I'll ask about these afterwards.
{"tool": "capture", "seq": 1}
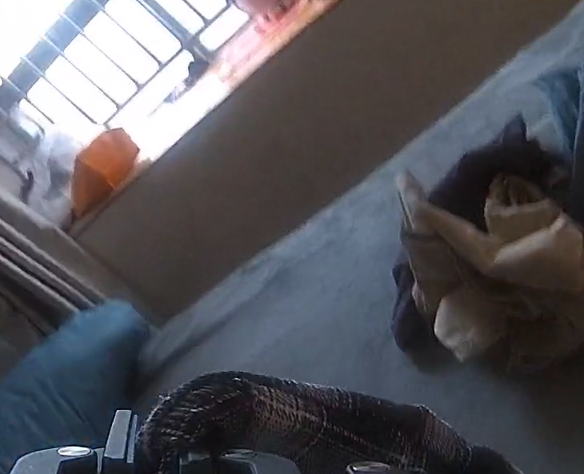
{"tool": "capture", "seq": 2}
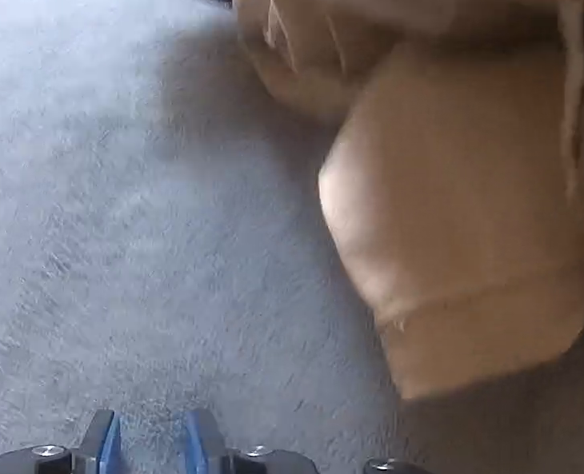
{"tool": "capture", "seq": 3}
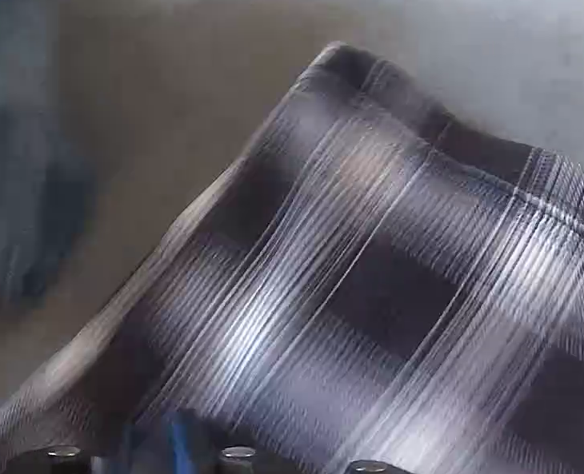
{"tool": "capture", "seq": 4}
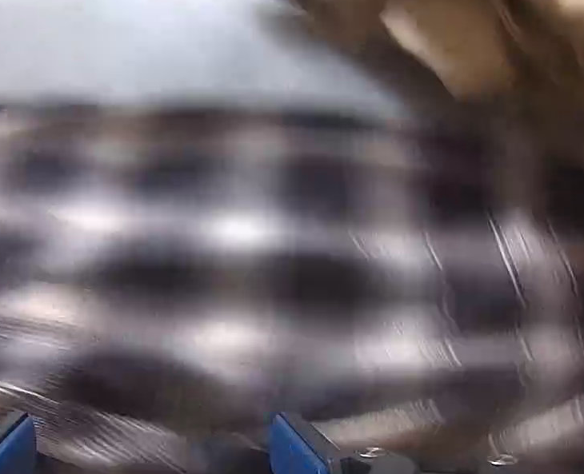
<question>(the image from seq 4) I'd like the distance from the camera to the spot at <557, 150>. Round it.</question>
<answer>About 0.3 m</answer>
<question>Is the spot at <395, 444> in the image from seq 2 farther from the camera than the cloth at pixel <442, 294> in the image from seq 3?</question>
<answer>No</answer>
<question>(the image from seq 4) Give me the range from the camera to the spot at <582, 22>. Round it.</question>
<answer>About 0.3 m</answer>
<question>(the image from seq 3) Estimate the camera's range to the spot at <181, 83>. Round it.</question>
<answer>About 0.2 m</answer>
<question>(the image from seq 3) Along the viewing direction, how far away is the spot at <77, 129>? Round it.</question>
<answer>About 0.2 m</answer>
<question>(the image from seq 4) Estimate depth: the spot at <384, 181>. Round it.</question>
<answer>About 0.3 m</answer>
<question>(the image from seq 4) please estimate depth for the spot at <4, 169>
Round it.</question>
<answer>About 0.3 m</answer>
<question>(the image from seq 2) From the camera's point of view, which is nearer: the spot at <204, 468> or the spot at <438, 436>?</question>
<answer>The spot at <204, 468></answer>
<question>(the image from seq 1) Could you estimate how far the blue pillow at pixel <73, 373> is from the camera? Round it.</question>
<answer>About 0.9 m</answer>
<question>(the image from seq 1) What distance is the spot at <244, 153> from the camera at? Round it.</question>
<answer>About 1.6 m</answer>
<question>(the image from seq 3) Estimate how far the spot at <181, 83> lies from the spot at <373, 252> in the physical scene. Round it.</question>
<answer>About 0.1 m</answer>
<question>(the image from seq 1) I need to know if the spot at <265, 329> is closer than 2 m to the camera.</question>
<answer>Yes</answer>
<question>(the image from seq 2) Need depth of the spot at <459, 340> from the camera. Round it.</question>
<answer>About 0.1 m</answer>
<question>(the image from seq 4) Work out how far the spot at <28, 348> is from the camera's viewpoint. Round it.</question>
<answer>About 0.2 m</answer>
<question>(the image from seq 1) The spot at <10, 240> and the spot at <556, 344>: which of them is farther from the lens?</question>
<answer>The spot at <10, 240></answer>
